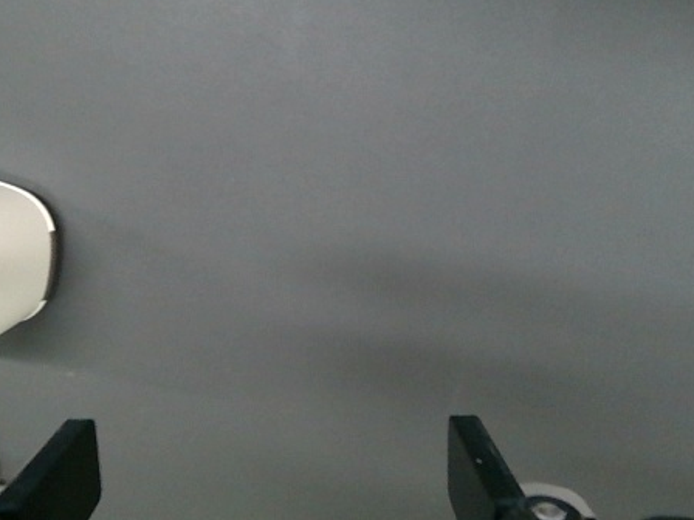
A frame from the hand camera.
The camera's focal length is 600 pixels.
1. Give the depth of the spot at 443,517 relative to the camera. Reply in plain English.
About 62.3 centimeters.
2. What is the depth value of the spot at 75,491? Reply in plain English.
13.6 centimeters, roughly.
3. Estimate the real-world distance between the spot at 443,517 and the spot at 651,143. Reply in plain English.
About 40.9 centimeters.
